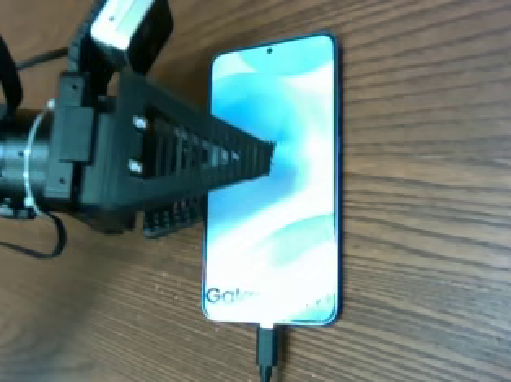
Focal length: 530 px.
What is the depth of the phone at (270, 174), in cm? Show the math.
Physical size ≈ 16.5 cm
Edges: (270, 43), (270, 322)
Size in the image = 322 - 43 = 279 px
Distance = focal length * physical size / size in the image = 530 * 16.5 / 279 = 31.3 cm
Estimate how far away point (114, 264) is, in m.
0.40
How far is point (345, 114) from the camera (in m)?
0.28
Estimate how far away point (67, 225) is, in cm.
45.5
